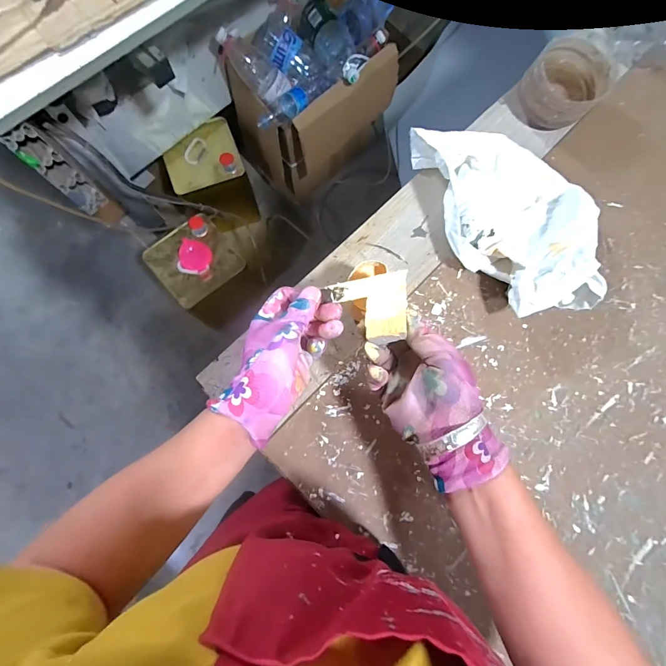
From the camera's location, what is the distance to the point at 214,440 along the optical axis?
0.945ft

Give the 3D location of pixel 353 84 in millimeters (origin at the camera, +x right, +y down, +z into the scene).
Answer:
(60, -732, 1041)

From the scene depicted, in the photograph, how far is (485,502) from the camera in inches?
10.18

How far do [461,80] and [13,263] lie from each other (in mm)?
1995

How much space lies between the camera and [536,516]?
256mm

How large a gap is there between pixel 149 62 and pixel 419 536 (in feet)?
2.91

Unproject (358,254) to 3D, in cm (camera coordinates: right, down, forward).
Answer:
(3.3, -10.3, 46.4)

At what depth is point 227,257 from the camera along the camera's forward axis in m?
1.12

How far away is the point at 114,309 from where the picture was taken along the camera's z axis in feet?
4.63

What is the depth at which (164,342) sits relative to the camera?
1385mm

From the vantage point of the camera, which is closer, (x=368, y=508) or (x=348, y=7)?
(x=368, y=508)

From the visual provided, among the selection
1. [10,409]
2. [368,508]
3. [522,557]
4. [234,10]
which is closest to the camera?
[522,557]

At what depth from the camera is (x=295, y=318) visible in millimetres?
318

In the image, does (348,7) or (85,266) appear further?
(85,266)

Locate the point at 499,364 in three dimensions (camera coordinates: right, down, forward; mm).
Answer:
(204, 39, 434)

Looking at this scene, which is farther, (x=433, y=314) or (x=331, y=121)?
(x=331, y=121)

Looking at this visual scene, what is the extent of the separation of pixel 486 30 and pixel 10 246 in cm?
208.6

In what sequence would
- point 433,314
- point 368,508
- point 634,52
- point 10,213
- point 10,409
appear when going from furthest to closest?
point 10,213, point 10,409, point 634,52, point 433,314, point 368,508

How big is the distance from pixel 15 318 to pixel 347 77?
1547 mm

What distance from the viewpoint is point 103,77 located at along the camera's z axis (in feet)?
2.87

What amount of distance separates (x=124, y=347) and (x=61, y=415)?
13.19 inches

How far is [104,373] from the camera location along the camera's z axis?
139.1cm

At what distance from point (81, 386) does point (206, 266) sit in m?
0.77
